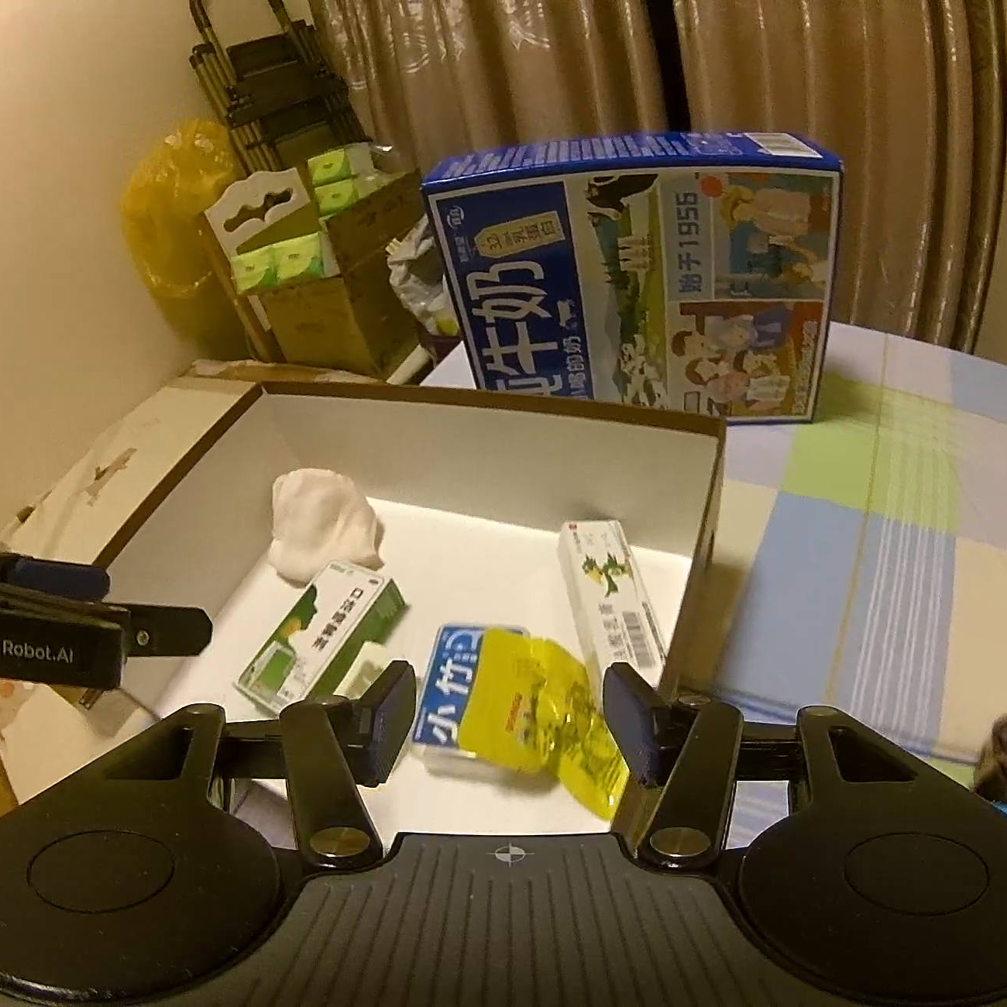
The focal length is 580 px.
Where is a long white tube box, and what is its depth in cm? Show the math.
Location: (610, 596)
Edge pixels: (573, 617), (647, 595)
Size in the image = sqrt((647 - 573)**2 + (617 - 595)**2) = 77 px
Real size ~ 4.4 cm
Depth = focal length * real size / size in the image = 580 * 4.4 / 77 = 33.1 cm
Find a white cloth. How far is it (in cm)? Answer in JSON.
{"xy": [325, 527], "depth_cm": 41.0}
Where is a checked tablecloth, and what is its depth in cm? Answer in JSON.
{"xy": [898, 542], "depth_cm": 34.2}
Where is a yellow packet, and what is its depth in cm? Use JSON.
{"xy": [556, 712], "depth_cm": 28.4}
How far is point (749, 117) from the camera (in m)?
1.034
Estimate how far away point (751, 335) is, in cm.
38.4
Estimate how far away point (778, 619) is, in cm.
32.8
